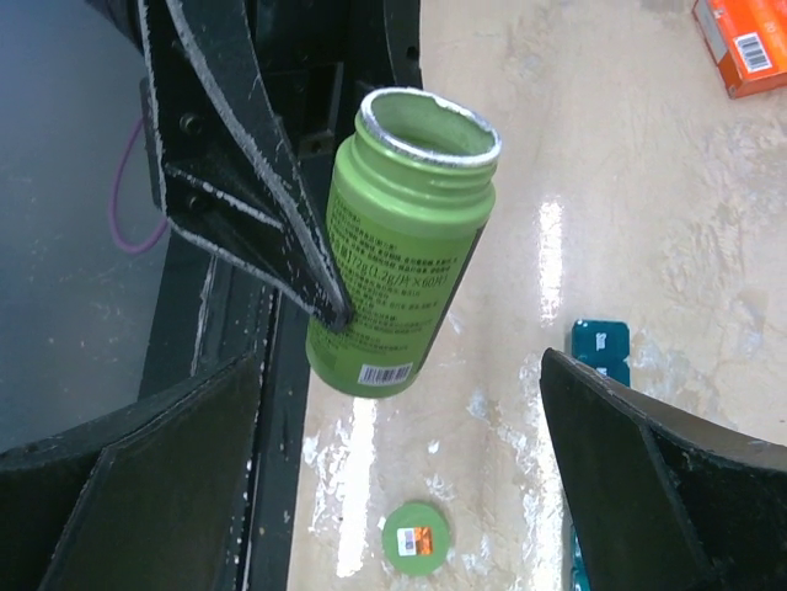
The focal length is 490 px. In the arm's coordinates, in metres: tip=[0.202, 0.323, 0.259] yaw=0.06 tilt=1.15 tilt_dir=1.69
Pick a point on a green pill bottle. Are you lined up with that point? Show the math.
Green pill bottle: at (411, 200)
Spot straight below the gripper: (408, 371)
Offset right in the image ≈ 0.008 m
Offset up in the image ≈ 0.037 m
Image right, in the arm's axes = (cos(yaw), sin(yaw)) = (cos(0.06), sin(0.06)) = (0.998, 0.060)
Image up, in the arm's axes = (-sin(yaw), cos(yaw)) = (-0.060, 0.998)
Move = offset right × image right + offset up × image up = 0.008 × (0.998, 0.060) + 0.037 × (-0.060, 0.998) = (0.006, 0.037) m
Goal = tip + move = (0.202, 0.323) + (0.006, 0.037) = (0.208, 0.360) m
Distance to move = √(0.006² + 0.037²) = 0.037 m
Lined up (within 0.02 m)? 0.037 ≥ 0.02, so no
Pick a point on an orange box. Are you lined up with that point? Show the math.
Orange box: at (744, 31)
Spot straight below the gripper: (408, 371)
Offset right in the image ≈ 0.259 m
Offset up in the image ≈ 0.300 m
Image right, in the arm's axes = (cos(yaw), sin(yaw)) = (cos(0.06), sin(0.06)) = (0.998, 0.060)
Image up, in the arm's axes = (-sin(yaw), cos(yaw)) = (-0.060, 0.998)
Move = offset right × image right + offset up × image up = 0.259 × (0.998, 0.060) + 0.300 × (-0.060, 0.998) = (0.240, 0.315) m
Goal = tip + move = (0.202, 0.323) + (0.240, 0.315) = (0.442, 0.638) m
Distance to move = √(0.240² + 0.315²) = 0.396 m
Lined up (within 0.02 m)? 0.396 ≥ 0.02, so no
